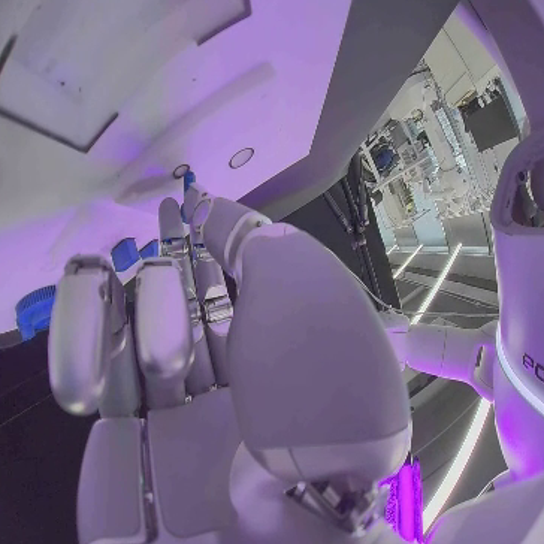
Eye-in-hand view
<question>What's the z-distance of the surface at (281, 56) from the camera?
A) 9 mm
B) 38 mm
C) 18 mm
D) 81 mm</question>
<answer>D)</answer>
<question>So how far away from us is the surface at (354, 195) in this picture?
A) 407 mm
B) 1008 mm
C) 641 mm</question>
<answer>C)</answer>
<question>Find the distance between the surface at (247, 196) and the camera.
A) 145 mm
B) 784 mm
C) 254 mm
D) 446 mm</question>
<answer>C)</answer>
<question>dist the surface at (354, 195) to the surface at (227, 145)?
A) 622 mm
B) 959 mm</question>
<answer>A)</answer>
<question>farther from camera: the surface at (345, 226) or the surface at (272, 54)?
A) the surface at (345, 226)
B) the surface at (272, 54)</question>
<answer>A)</answer>
<question>Compute the depth of the surface at (227, 145) in camera coordinates.
A) 66 mm
B) 124 mm</question>
<answer>B)</answer>
<question>What's the distance from my viewpoint to the surface at (326, 53)?
A) 161 mm
B) 92 mm</question>
<answer>B)</answer>
<question>Let me check the distance from the surface at (247, 196) to the surface at (345, 226).
A) 503 mm
B) 357 mm</question>
<answer>A)</answer>
